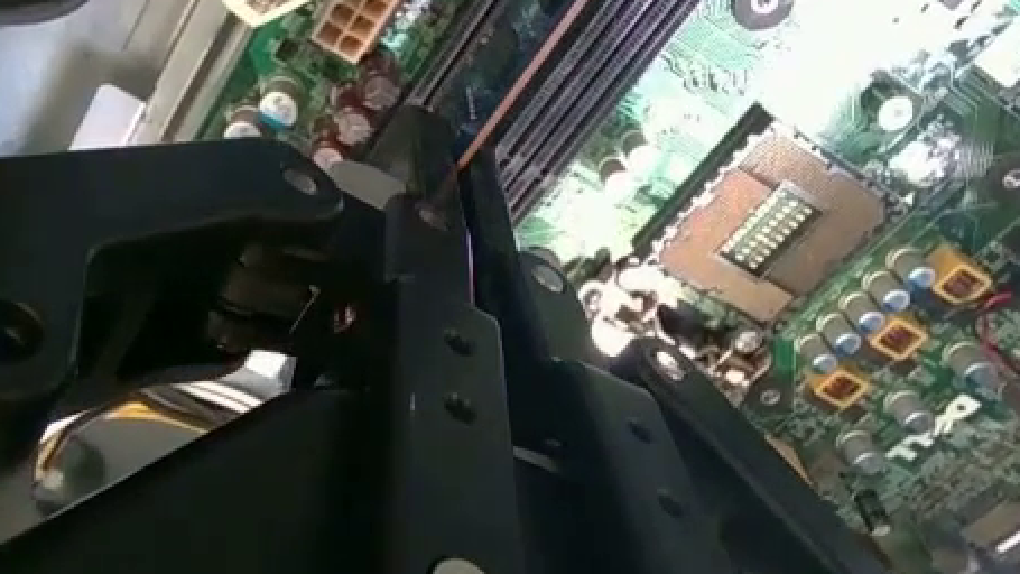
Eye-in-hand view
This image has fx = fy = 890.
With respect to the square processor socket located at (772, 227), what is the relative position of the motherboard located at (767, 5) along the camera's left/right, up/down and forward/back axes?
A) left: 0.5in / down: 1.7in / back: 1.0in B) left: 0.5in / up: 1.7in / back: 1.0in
B
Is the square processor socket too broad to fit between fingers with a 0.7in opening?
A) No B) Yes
B
